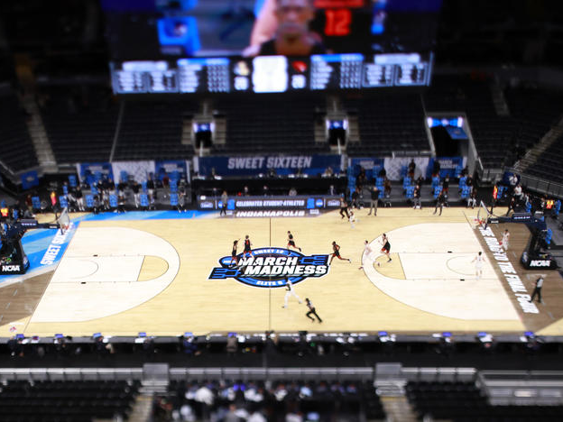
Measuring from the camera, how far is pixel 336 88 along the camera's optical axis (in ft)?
104

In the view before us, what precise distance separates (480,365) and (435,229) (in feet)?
34.2

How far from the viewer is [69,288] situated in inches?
1019

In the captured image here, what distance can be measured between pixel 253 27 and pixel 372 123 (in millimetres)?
12453

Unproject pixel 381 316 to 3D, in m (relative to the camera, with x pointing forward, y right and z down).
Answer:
(23.65, 4.25, 4.48)

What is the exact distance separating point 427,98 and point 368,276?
18.7 meters

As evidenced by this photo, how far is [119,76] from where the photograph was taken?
30772mm

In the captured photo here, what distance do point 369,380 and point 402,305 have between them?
18.1 ft

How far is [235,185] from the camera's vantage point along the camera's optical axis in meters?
34.8

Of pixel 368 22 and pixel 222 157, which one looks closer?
pixel 368 22

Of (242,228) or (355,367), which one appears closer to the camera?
(355,367)

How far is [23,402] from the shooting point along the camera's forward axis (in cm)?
1814

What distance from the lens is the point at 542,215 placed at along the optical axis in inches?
1159

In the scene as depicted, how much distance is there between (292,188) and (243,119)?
331 inches

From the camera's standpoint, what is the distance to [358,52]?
1199 inches

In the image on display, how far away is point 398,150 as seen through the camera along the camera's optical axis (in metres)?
37.1

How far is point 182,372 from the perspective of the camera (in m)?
19.8

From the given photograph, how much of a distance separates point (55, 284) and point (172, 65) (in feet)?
43.6

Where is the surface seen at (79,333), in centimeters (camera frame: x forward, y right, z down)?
(2303, -842, 511)

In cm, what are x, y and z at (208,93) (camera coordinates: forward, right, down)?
(3157, -415, -672)

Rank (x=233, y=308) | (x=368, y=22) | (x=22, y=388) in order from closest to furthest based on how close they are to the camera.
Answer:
(x=22, y=388), (x=233, y=308), (x=368, y=22)

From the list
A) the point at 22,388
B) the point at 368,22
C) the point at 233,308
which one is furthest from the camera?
the point at 368,22

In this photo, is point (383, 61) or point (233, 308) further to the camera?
point (383, 61)
